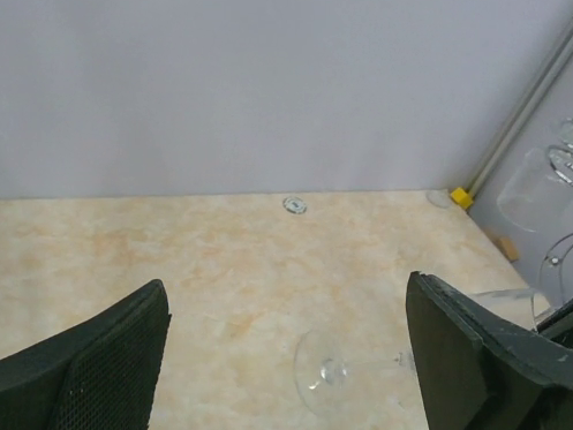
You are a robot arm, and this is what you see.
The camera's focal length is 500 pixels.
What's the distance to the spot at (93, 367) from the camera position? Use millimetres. 89 mm
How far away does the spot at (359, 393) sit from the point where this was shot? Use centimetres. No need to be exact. 60 cm
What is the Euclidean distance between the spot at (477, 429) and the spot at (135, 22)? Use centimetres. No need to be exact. 60 cm
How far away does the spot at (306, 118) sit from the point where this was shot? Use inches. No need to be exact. 30 in
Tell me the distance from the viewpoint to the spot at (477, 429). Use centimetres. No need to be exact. 9 cm
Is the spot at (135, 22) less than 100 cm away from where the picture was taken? yes
